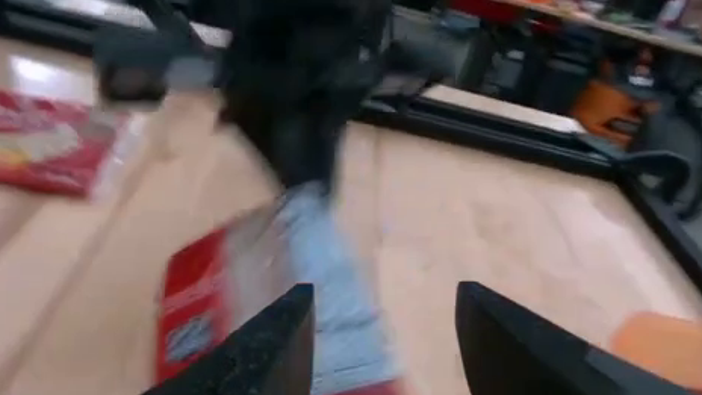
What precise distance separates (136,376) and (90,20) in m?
0.45

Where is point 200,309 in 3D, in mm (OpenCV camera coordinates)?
(-65, 48, 206)

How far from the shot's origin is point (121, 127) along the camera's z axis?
39.0cm

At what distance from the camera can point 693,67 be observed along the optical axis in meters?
3.01

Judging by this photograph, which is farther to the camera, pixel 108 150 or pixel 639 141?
pixel 639 141

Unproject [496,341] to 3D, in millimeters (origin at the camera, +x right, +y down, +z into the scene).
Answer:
(25, 25, 83)

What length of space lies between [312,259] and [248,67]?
9.3 centimetres

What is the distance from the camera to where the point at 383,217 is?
1.350ft

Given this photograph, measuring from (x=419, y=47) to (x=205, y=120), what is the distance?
0.27 m

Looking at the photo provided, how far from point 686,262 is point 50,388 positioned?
519mm

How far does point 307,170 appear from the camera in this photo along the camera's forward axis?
8.92 inches

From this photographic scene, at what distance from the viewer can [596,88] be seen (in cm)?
274.7

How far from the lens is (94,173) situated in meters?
0.34

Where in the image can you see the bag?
(347, 321)

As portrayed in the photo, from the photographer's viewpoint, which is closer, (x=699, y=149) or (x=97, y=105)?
(x=97, y=105)

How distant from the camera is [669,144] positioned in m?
3.15

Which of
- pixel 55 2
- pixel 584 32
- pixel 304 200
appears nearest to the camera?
pixel 304 200

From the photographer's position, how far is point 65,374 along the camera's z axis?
23.2 centimetres
